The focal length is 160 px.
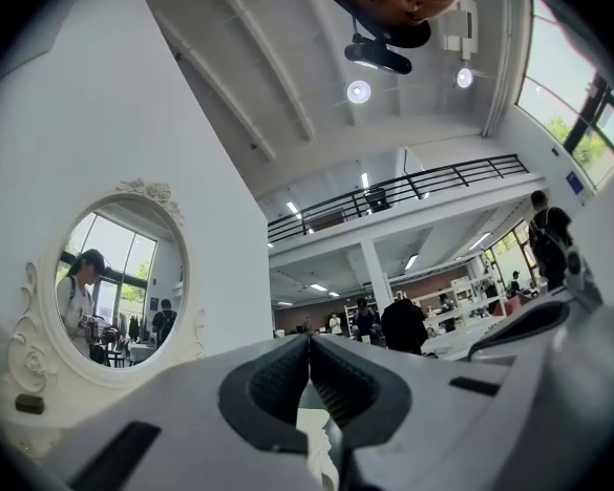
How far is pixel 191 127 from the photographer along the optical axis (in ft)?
2.41

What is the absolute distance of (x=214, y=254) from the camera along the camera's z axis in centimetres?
72.5

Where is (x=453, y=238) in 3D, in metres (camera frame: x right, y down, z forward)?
(3.895, -0.240, 3.320)

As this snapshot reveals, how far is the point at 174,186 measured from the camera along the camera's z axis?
56.4 centimetres

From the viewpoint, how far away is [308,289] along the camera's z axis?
18.036ft

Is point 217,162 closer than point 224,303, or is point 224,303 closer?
point 224,303

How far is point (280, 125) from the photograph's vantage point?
390.0 cm

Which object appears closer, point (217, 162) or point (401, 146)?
point (217, 162)

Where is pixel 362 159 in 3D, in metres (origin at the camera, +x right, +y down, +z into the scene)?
(1.676, -2.616, 4.383)

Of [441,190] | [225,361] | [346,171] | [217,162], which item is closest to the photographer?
[225,361]

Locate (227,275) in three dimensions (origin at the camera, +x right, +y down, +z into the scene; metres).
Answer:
(-0.420, 0.154, 0.771)

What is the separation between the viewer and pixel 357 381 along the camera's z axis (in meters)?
0.05

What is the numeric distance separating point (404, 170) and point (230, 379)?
19.296 ft

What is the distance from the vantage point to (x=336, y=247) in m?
2.99

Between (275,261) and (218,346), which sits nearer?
(218,346)

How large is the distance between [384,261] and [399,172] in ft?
10.02

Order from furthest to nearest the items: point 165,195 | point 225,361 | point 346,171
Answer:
point 346,171
point 165,195
point 225,361

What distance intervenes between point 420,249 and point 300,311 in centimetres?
488.4

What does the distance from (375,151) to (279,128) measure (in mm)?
2748

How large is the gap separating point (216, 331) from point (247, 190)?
1.10 metres

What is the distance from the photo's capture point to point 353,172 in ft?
15.77

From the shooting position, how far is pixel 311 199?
561.8cm

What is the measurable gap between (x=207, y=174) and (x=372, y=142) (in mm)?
4688
